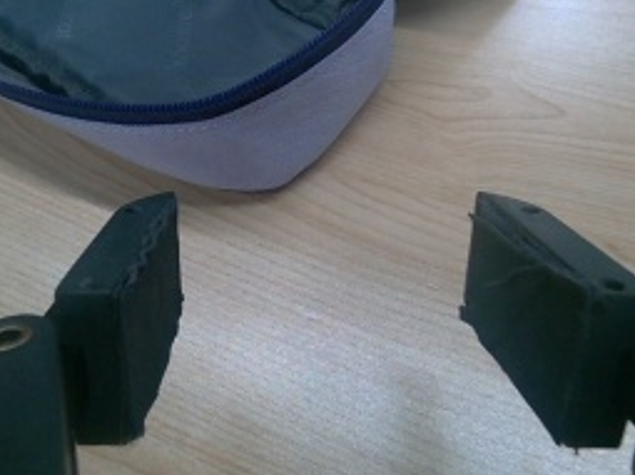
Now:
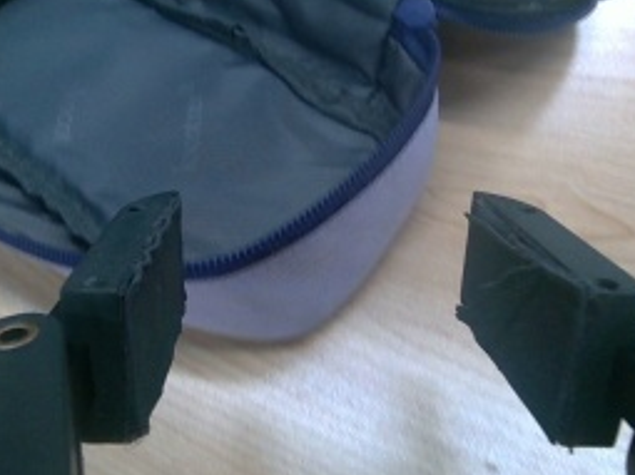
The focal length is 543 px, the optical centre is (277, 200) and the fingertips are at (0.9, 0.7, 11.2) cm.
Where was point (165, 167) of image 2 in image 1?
[158, 62]
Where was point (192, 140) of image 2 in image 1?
[183, 42]
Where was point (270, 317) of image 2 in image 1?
[247, 166]
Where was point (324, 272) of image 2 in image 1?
[296, 126]
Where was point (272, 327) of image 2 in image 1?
[249, 178]
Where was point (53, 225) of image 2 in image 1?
[57, 94]
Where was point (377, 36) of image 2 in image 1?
out of view
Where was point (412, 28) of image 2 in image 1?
out of view
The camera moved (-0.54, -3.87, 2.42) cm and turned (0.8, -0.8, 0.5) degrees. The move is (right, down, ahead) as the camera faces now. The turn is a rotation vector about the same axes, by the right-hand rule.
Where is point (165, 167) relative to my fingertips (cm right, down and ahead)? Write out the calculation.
Match in image 1: (158, 62)
Lens distortion: small
Corrected for the turn = (158, 62) rotated by (-0.8, 0.8, -0.5) degrees = (165, 71)
Disparity in y = 71 - 167 = -96 px
Pixels from centre = 71 - 200 = -129 px
Depth = (focal length · move down - pixels from centre · move ahead) / disparity = (543 · (-3.87) - (-129) · 2.42) / (-96) = (-2101.41 - (-312.18)) / (-96) = -1789.23 / (-96) = 18.6 cm
Right of the camera = (x - centre x) · depth / focal length = (165 - 277) · 18.6 / 543 = -3.8 cm
Down from the camera = (y - centre y) · depth / focal length = (167 - 200) · 18.6 / 543 = -1.1 cm
From the fingertips = (right, down, depth) - fingertips = (-3.8, -1.1, 18.6) - (0.9, 0.7, 11.2) = (-4.7, -1.8, 7.4) cm
Between the fingers? no
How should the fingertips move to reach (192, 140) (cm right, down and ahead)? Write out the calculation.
Match in image 1: (183, 42)
Lens distortion: small
Corrected for the turn = (183, 42) rotated by (-0.8, 0.8, -0.5) degrees = (190, 51)
Disparity in y = 51 - 140 = -89 px
Pixels from centre = 51 - 200 = -149 px
Depth = (focal length · move down - pixels from centre · move ahead) / disparity = (543 · (-3.87) - (-149) · 2.42) / (-89) = (-2101.41 - (-360.58)) / (-89) = -1740.83 / (-89) = 19.6 cm
Right of the camera = (x - centre x) · depth / focal length = (192 - 277) · 19.6 / 543 = -3.1 cm
Down from the camera = (y - centre y) · depth / focal length = (140 - 200) · 19.6 / 543 = -2.2 cm
From the fingertips = (right, down, depth) - fingertips = (-3.1, -2.2, 19.6) - (0.9, 0.7, 11.2) = (-4.0, -2.9, 8.4) cm
Between the fingers? no
